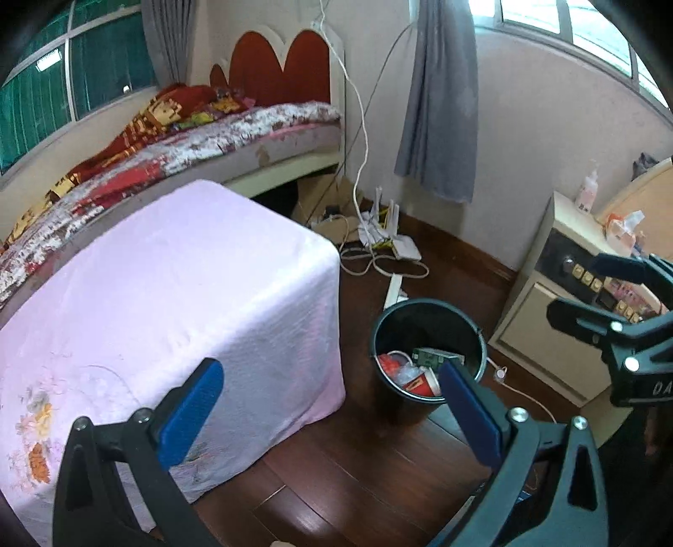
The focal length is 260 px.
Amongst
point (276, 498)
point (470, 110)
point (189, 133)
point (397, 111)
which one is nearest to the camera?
point (276, 498)

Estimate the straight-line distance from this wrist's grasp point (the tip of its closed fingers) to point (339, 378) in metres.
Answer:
0.425

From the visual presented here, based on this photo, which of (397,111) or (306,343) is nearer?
(306,343)

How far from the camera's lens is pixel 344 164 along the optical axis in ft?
3.842

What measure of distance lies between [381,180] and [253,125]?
0.626 meters

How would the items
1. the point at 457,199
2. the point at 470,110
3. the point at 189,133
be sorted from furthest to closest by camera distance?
1. the point at 189,133
2. the point at 457,199
3. the point at 470,110

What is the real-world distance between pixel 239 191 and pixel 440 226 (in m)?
0.832

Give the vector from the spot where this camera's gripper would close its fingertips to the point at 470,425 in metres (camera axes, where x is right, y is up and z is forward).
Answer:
(0.053, -0.017, -0.054)

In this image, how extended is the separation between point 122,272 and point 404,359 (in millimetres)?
636

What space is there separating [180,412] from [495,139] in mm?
1006

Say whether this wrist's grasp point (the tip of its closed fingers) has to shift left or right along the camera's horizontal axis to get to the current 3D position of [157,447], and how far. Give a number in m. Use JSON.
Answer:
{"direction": "left", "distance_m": 0.055}

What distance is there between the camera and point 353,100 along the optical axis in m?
0.927

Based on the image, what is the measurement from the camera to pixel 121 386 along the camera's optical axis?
0.208m

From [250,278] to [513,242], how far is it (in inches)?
37.81

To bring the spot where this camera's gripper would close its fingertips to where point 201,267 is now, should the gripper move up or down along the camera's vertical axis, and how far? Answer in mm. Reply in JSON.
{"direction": "up", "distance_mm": 63}

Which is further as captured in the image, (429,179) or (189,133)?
(189,133)

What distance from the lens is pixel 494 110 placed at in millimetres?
574

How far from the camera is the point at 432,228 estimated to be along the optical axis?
1054 mm

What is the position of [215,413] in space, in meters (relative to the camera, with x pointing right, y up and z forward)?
(-0.159, -0.178, 0.306)

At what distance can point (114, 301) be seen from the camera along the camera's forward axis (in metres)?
0.305

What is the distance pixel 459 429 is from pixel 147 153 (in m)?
1.483

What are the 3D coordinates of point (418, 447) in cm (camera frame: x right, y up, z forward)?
(22.3, -39.8, 52.1)

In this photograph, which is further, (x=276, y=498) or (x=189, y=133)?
(x=189, y=133)

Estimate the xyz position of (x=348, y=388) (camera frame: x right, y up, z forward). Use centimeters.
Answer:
(5.2, -27.0, 65.1)

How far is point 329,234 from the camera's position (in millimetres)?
1038

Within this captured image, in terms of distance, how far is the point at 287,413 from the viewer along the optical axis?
1.574 feet

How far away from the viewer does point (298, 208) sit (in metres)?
1.161
